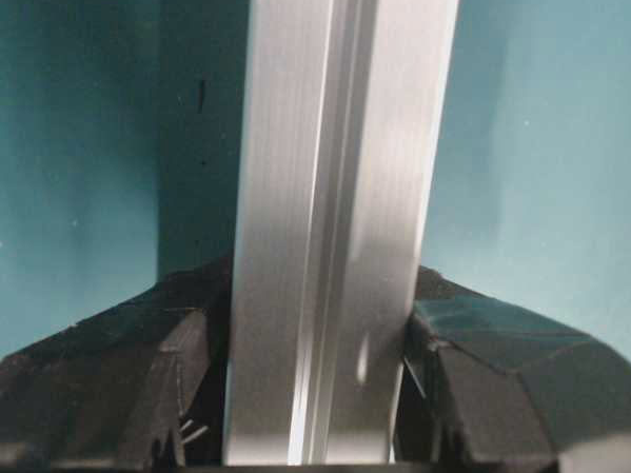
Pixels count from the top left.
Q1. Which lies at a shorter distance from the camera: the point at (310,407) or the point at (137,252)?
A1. point at (310,407)

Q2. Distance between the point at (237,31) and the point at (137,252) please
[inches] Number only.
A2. 2.3

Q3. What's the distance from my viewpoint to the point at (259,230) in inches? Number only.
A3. 4.3

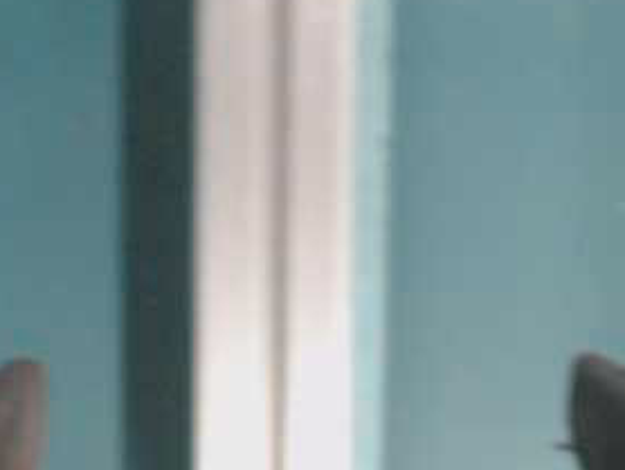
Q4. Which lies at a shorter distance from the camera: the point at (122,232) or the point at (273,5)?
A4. point at (273,5)

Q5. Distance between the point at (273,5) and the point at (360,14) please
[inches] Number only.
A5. 1.0

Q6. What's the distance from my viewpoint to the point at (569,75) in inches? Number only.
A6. 13.1

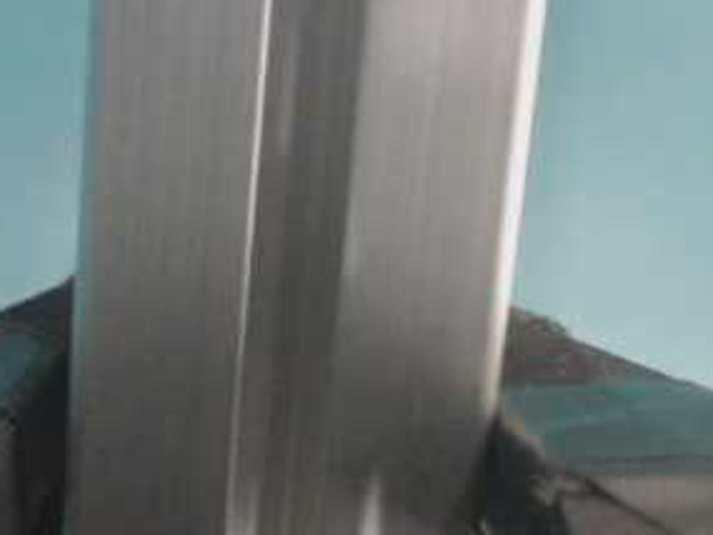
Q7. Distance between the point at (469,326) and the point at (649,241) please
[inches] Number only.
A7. 16.3

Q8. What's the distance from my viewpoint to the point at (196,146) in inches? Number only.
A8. 4.3

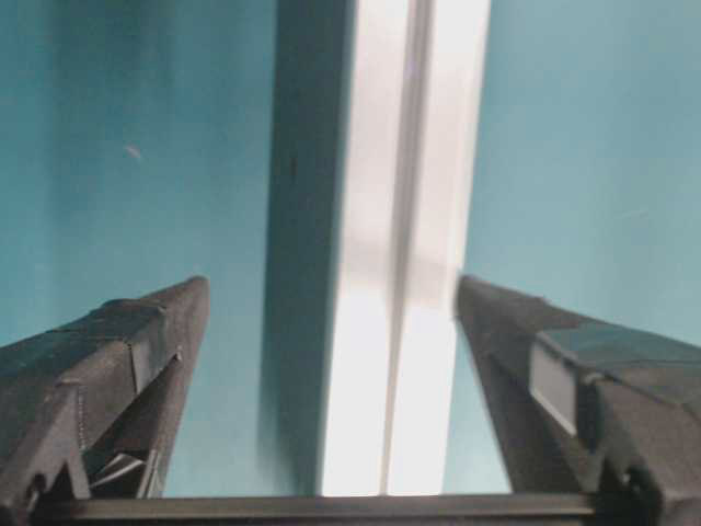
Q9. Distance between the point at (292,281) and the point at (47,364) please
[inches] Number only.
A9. 5.7

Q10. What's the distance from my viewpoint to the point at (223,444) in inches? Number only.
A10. 9.5

